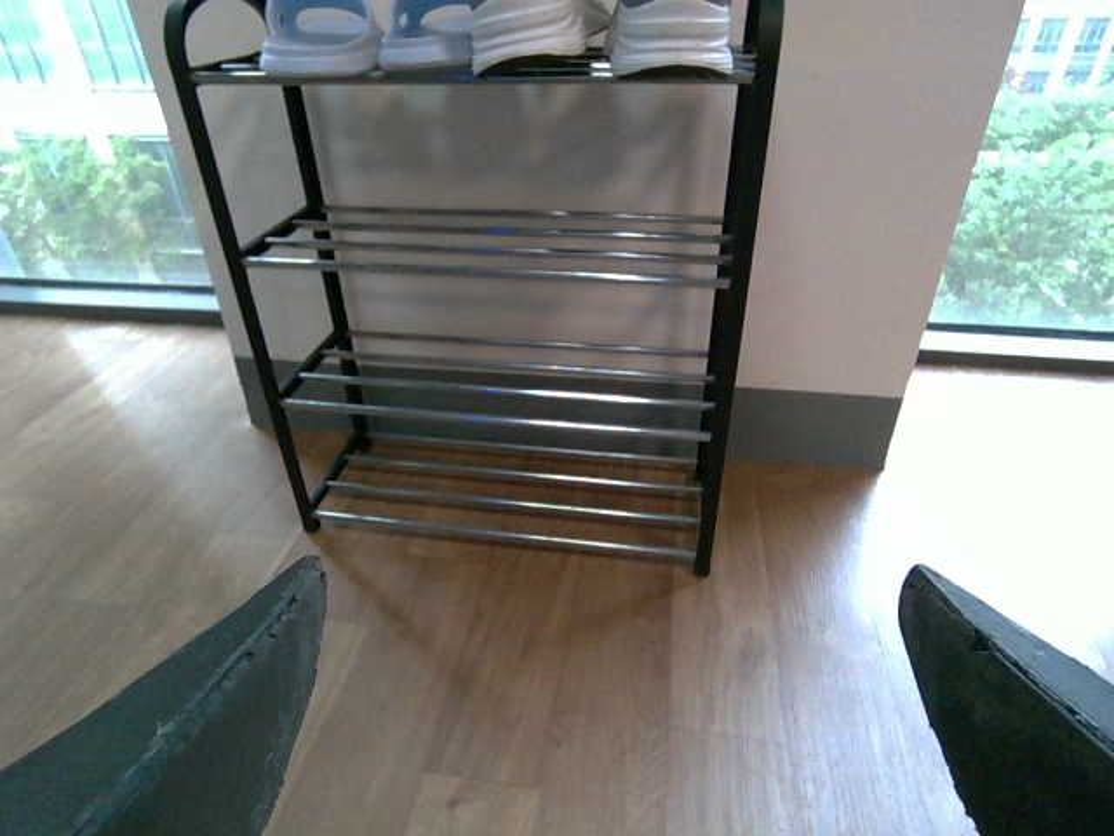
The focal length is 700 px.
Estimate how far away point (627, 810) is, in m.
0.599
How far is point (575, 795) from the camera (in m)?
0.612
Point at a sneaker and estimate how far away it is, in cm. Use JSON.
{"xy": [658, 35], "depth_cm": 49.2}
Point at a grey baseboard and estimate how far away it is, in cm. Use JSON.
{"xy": [860, 443], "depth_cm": 96.7}
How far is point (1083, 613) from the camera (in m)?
0.771
